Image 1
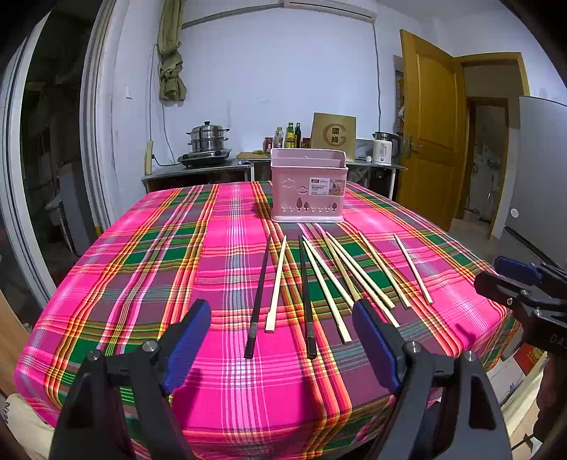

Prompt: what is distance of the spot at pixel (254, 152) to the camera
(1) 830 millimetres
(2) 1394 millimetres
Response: 2

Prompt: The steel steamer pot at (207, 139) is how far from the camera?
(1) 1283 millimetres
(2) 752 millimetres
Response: 1

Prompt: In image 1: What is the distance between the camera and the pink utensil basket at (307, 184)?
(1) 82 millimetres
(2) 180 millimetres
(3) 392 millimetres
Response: 3

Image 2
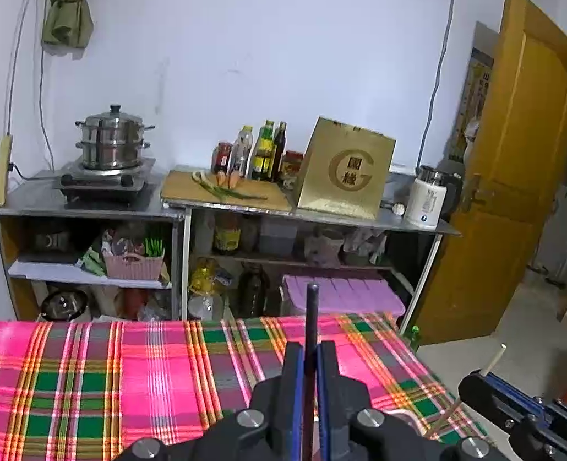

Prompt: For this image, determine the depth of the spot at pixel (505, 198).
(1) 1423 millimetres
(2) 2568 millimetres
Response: 1

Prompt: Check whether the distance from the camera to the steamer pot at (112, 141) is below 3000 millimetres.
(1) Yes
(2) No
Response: 1

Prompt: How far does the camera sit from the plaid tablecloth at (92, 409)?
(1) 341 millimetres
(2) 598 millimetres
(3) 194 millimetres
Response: 1

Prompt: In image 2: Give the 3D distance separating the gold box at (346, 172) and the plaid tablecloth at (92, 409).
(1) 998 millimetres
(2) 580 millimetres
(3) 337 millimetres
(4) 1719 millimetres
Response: 1

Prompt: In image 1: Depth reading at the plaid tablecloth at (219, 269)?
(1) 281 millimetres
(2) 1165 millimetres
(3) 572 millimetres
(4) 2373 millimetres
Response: 1

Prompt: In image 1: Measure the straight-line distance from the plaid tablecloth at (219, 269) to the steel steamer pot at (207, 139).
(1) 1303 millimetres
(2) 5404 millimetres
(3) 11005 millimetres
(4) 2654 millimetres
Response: 1

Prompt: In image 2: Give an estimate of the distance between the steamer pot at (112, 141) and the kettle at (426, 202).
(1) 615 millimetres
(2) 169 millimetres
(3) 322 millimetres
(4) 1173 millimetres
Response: 4

